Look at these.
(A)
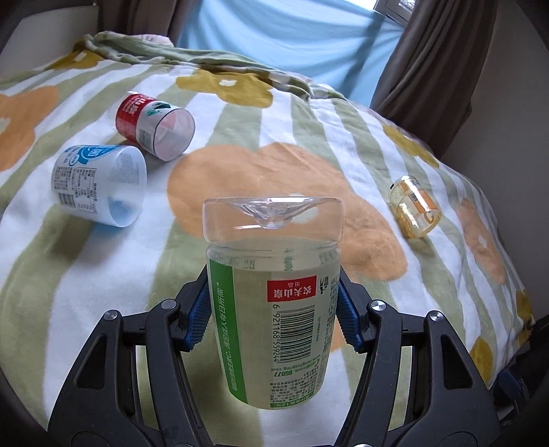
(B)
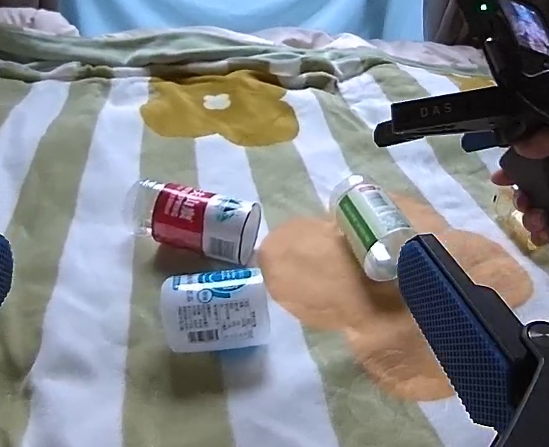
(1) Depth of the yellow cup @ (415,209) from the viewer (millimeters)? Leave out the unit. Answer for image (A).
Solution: 246
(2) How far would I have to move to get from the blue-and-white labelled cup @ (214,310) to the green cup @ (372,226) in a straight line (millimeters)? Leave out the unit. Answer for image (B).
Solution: 185
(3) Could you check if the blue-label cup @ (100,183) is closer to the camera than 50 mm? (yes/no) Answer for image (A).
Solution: no
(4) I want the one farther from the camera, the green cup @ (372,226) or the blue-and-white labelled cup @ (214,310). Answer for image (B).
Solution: green cup
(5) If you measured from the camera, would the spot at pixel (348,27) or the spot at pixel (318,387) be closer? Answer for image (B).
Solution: spot at pixel (318,387)
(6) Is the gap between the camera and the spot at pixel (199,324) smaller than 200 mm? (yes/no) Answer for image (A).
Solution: yes
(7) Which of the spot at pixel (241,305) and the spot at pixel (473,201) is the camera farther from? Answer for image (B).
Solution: spot at pixel (473,201)
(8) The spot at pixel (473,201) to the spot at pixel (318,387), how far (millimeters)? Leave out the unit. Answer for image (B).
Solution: 361
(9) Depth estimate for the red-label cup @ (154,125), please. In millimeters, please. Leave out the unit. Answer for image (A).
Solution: 170
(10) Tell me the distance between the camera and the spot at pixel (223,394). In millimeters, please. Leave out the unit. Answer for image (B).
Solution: 329
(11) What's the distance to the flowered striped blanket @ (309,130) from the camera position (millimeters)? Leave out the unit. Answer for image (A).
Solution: 374
